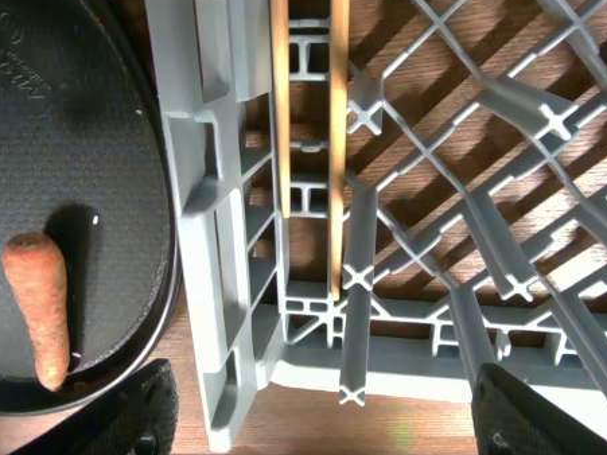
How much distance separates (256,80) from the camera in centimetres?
17.6

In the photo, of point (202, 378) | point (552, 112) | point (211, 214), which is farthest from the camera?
point (202, 378)

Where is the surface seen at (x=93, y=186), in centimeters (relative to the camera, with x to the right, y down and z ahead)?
(-12.2, -2.4, 25.7)

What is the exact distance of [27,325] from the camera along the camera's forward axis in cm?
28.6

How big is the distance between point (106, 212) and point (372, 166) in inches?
6.22

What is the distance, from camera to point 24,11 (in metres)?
0.222

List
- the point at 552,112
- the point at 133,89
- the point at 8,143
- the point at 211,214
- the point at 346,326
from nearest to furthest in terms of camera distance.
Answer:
the point at 552,112, the point at 211,214, the point at 346,326, the point at 133,89, the point at 8,143

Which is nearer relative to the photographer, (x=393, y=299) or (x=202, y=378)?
(x=202, y=378)

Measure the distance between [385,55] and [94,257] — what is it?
0.210 meters

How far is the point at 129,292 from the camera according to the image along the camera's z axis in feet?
0.932

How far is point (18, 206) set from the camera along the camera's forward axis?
272 mm

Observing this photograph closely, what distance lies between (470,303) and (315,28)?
0.490 feet

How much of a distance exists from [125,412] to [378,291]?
0.197 metres

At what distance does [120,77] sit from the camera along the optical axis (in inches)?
8.94

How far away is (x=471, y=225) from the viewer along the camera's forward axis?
19.1cm

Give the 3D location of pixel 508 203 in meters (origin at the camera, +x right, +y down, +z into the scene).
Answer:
(0.107, -0.012, 0.223)

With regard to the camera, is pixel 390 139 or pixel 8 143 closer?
pixel 390 139

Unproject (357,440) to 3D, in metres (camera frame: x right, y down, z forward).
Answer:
(0.039, 0.152, 0.310)

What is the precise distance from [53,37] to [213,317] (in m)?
0.174

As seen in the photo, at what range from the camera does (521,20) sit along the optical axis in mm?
188

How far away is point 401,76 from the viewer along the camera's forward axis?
0.207 metres

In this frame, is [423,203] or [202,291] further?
[423,203]

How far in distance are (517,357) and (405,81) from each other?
6.62 inches
